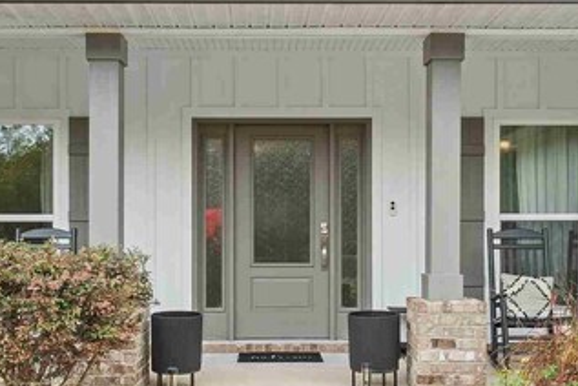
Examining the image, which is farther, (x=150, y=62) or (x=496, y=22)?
(x=150, y=62)

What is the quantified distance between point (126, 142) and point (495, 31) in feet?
10.5

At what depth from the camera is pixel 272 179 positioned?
22.5ft

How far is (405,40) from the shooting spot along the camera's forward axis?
6.23 metres

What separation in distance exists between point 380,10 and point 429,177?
3.78 feet

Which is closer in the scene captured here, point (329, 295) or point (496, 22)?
point (496, 22)

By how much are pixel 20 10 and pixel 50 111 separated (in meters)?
1.82

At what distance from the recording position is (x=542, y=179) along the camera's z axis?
6988 mm

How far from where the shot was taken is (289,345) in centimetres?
658

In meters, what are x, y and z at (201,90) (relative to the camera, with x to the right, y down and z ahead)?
(-0.76, -0.89, 6.86)

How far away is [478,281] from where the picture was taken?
6.86 m

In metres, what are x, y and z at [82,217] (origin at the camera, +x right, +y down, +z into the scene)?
(-1.79, 0.22, 6.78)

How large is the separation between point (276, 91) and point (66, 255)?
10.7 ft

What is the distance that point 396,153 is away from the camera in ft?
22.5

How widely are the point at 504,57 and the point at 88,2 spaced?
373 centimetres

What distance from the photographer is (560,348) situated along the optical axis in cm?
401

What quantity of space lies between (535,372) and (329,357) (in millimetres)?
2482

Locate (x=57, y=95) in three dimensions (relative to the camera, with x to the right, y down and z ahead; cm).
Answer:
(-203, -85, 688)

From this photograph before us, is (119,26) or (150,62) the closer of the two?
(119,26)

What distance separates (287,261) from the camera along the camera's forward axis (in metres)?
6.83

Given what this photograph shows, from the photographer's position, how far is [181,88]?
22.5 ft
